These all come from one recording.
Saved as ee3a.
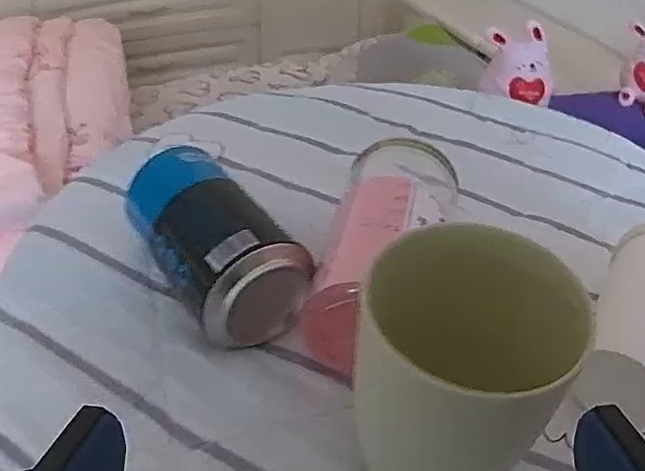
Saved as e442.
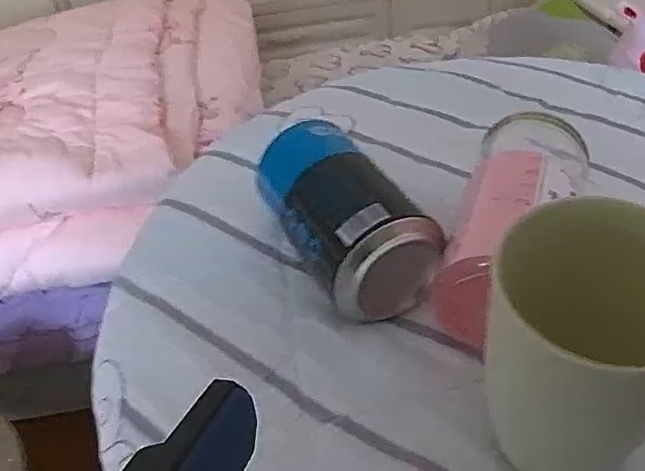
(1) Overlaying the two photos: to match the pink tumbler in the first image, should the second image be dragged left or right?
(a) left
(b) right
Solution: (a) left
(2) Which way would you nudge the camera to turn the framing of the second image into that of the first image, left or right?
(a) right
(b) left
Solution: (a) right
